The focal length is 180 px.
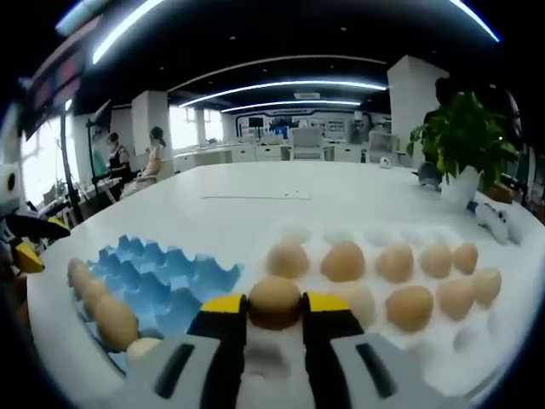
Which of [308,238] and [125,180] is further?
[125,180]

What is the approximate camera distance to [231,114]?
237.39 inches

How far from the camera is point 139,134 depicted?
119.88 inches

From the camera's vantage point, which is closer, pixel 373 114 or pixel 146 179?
pixel 146 179

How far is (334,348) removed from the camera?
4.8 cm

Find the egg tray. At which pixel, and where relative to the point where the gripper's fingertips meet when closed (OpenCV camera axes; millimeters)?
[162,281], offset (-122, 14, 13)

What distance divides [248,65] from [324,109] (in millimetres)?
3683

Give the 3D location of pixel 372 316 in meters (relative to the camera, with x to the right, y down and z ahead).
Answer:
(0.066, 0.071, 0.092)

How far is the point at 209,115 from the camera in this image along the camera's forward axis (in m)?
5.62

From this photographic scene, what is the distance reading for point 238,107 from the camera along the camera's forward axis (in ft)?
18.68

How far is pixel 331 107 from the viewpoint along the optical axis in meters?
5.62

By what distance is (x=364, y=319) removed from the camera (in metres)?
0.09

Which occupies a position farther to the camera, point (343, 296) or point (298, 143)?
point (298, 143)

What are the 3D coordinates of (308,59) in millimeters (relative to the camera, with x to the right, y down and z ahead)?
(719, -3223, 2737)

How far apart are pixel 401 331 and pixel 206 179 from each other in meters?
0.74

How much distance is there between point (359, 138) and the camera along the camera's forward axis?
109.62 inches

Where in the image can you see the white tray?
[477,341]

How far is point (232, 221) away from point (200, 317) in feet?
0.86

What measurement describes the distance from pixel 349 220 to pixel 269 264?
202 millimetres
